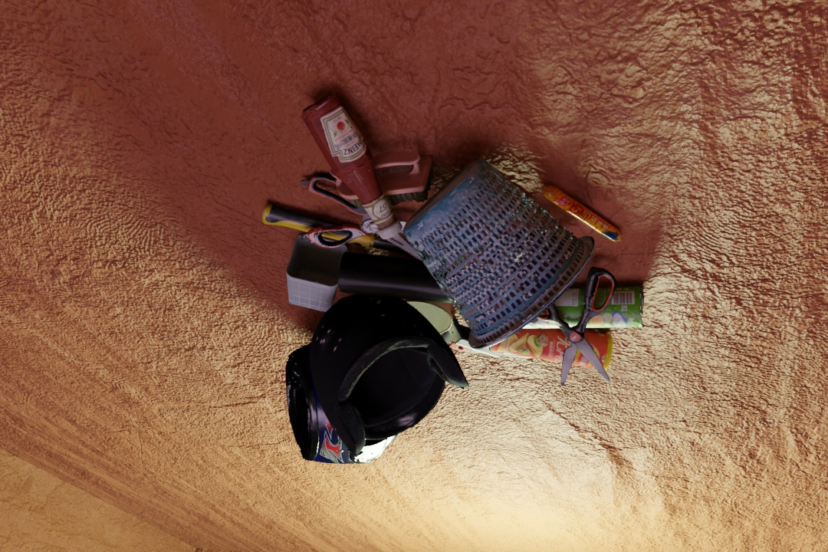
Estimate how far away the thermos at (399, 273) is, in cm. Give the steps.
Edge pixels: (337, 284), (447, 296)
Actual size across the line of sight ≈ 17.6 cm
Size in pixels = √((447 − 337)² + (296 − 284)²) = 111 px
Focal length ≈ 700 px
Depth = focal length × actual size ÷ size in pixels = 700 × 17.6 ÷ 111 = 111.0 cm
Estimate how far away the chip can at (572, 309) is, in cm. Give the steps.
Edge pixels: (525, 326), (642, 325)
Actual size across the line of sight ≈ 19.8 cm
Size in pixels = √((642 − 525)² + (326 − 325)²) = 117 px
Depth = focal length × actual size ÷ size in pixels = 700 × 19.8 ÷ 117 = 118.5 cm
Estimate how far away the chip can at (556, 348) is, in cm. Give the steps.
Edge pixels: (491, 346), (611, 359)
Actual size across the line of sight ≈ 22.2 cm
Size in pixels = √((611 − 491)² + (359 − 346)²) = 121 px
Depth = focal length × actual size ÷ size in pixels = 700 × 22.2 ÷ 121 = 128.4 cm
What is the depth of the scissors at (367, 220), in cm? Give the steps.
Edge pixels: (305, 177), (418, 257)
Actual size across the line of sight ≈ 21.4 cm
Size in pixels = √((418 − 305)² + (257 − 177)²) = 138 px
Depth = focal length × actual size ÷ size in pixels = 700 × 21.4 ÷ 138 = 108.6 cm
